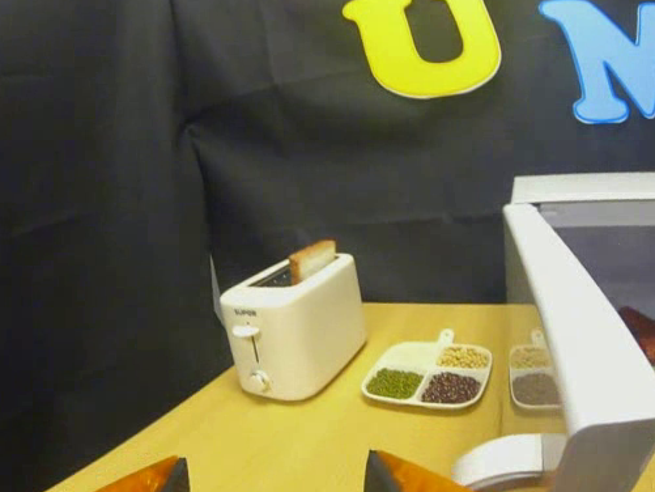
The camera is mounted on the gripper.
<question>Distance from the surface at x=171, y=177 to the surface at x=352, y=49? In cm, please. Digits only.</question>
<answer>50.1</answer>
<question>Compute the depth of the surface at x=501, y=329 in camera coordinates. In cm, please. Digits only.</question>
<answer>63.1</answer>
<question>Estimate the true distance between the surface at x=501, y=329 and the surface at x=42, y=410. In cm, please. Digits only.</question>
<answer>82.3</answer>
